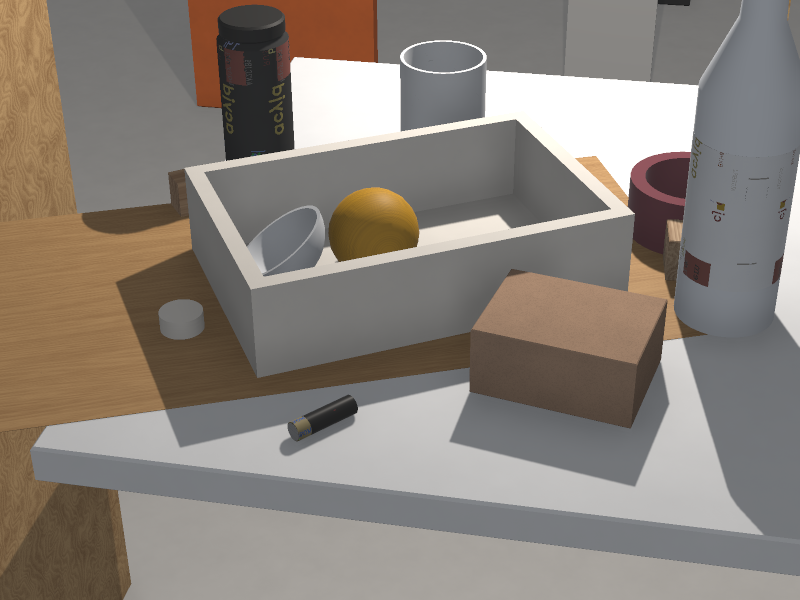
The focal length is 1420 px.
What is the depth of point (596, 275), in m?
1.087
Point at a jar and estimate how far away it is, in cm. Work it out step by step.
Location: (255, 81)
Opposite edges: (220, 84), (290, 78)
Size in pixels = sqrt((290 - 220)**2 + (84 - 78)**2) = 70 px
True size ~ 6.1 cm
Depth = focal length * true size / size in pixels = 1420 * 6.1 / 70 = 123.7 cm
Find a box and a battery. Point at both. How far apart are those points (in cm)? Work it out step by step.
Box: pixel (568, 347), depth ~ 95.7 cm
Battery: pixel (322, 418), depth ~ 96.1 cm
Gap across the image ~ 17.3 cm
Depth gap = 96.1 - 95.7 = 0.4 cm
Straight-line distance = sqrt(gap across the image**2 + depth gap**2) = sqrt(17.3**2 + 0.4**2) = 17.3 cm
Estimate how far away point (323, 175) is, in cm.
117.5
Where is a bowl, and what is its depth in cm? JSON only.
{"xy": [288, 240], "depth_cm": 114.6}
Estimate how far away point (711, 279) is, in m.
1.041
